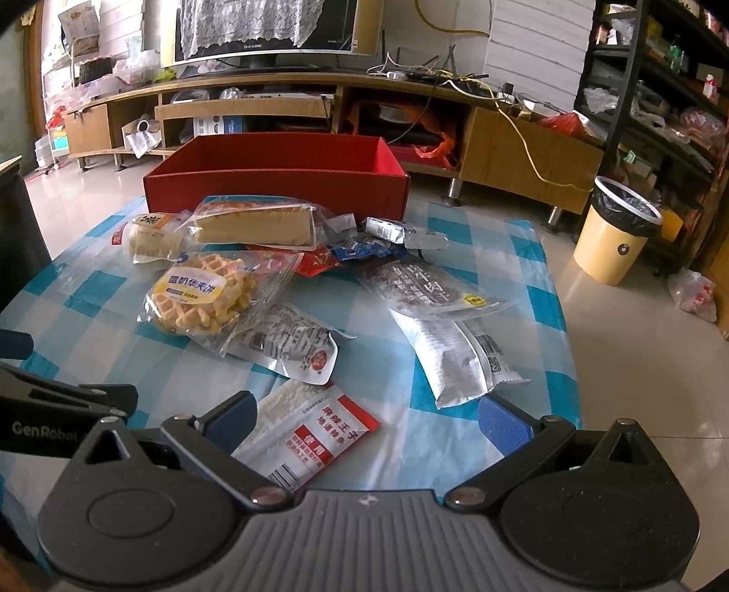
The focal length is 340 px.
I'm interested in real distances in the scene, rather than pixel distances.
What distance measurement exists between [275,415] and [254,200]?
208 millimetres

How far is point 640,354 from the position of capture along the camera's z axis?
2.245 feet

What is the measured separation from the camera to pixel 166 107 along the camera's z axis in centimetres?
89.3

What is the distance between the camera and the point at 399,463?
0.191 meters

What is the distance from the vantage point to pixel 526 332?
0.926 ft

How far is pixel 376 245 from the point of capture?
0.303 m

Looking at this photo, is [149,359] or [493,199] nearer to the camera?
[149,359]

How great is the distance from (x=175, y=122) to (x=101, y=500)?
142.9 cm

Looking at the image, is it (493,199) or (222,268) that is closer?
(222,268)

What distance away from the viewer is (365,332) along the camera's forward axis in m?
0.264

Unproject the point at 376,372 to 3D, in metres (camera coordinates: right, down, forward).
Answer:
(0.006, 0.039, 0.238)

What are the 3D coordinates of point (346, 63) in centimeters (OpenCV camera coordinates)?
(-8.6, -101.9, 108.3)

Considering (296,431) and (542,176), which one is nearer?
(296,431)

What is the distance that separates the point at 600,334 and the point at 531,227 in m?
0.467

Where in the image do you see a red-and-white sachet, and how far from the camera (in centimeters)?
(315, 433), 19.3 centimeters

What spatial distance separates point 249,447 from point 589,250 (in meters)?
1.076

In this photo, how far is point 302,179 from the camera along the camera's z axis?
1.060ft

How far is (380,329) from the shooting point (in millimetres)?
267
